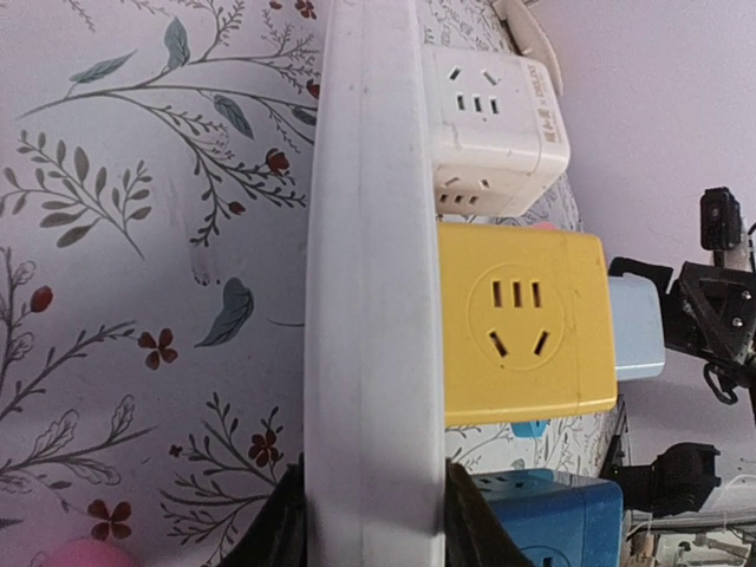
### Under 2.4 inches from my fingertips to the pink plug near (83, 552)? Answer in JSON.
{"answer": false}

